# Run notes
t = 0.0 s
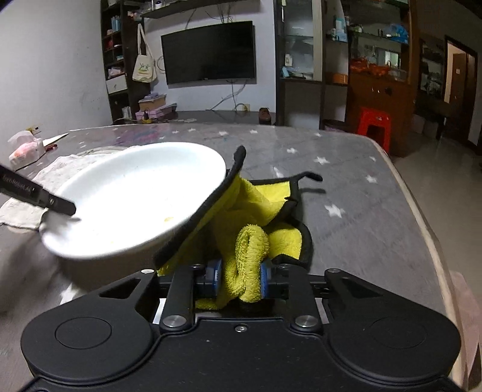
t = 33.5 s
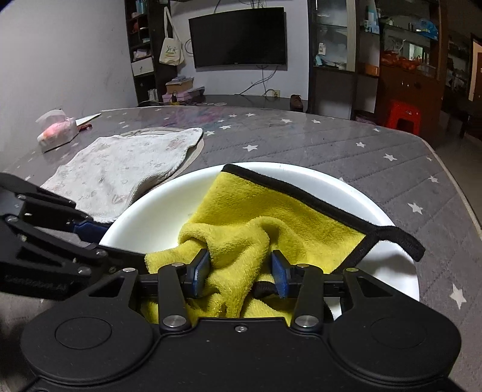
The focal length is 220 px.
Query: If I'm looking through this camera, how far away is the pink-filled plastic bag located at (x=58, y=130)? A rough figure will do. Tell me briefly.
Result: Somewhere near 464 mm.
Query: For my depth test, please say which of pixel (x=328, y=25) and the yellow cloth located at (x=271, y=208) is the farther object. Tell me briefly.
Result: Farther: pixel (x=328, y=25)
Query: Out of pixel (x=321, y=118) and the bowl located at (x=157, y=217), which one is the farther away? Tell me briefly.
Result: Farther: pixel (x=321, y=118)
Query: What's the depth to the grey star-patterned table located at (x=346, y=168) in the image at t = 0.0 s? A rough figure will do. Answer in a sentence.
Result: It's 320 mm away.
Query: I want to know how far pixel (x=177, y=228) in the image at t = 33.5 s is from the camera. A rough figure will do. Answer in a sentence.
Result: It's 199 mm away.
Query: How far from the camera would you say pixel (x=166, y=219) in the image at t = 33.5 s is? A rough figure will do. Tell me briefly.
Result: Roughly 194 mm from the viewpoint.
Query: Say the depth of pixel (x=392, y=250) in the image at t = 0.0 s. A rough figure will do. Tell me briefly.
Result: Approximately 178 mm.
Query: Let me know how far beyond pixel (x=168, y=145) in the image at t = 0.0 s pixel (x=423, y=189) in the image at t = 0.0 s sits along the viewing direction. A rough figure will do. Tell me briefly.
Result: Approximately 1171 mm.
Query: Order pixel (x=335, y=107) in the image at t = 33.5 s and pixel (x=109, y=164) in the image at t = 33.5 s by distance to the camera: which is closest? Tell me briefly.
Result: Should be pixel (x=109, y=164) in the image at t = 33.5 s.
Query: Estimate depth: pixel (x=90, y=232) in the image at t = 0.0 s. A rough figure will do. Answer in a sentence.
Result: Its depth is about 196 mm.
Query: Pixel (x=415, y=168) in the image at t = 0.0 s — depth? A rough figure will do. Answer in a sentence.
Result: I'd say 1732 mm.
